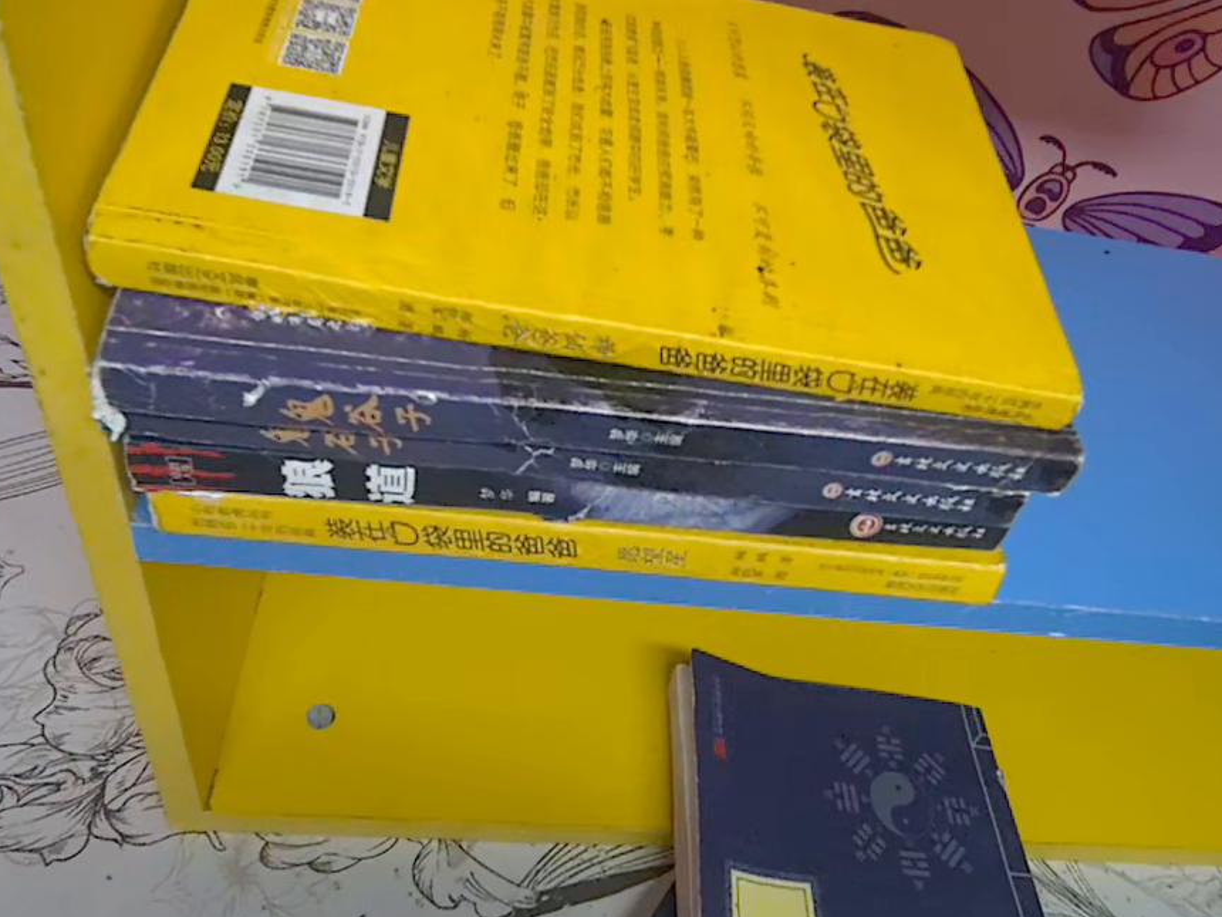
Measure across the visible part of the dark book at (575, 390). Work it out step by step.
Actual span ≈ 17.1 cm
Edge pixels: (99, 359), (945, 415)
Span in pixels = √((945 - 99)² + (415 - 359)²) = 848 px
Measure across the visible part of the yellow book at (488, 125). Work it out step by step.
Actual span ≈ 20.4 cm
Edge pixels: (158, 73), (1014, 209)
Span in pixels = √((1014 - 158)² + (209 - 73)²) = 867 px
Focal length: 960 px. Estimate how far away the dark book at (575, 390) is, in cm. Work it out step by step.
Distance = focal length · actual span / span in pixels = 960 · 17.1 / 848 = 19.4 cm
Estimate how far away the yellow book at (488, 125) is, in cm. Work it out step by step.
Distance = focal length · actual span / span in pixels = 960 · 20.4 / 867 = 22.6 cm
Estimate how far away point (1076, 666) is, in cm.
43.5
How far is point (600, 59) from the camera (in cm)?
24.3
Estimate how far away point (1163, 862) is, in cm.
38.5
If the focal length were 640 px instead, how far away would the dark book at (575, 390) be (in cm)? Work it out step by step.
Distance = focal length · actual span / span in pixels = 640 · 17.1 / 848 = 12.9 cm
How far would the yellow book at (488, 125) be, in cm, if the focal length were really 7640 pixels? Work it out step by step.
Distance = focal length · actual span / span in pixels = 7640 · 20.4 / 867 = 179.8 cm
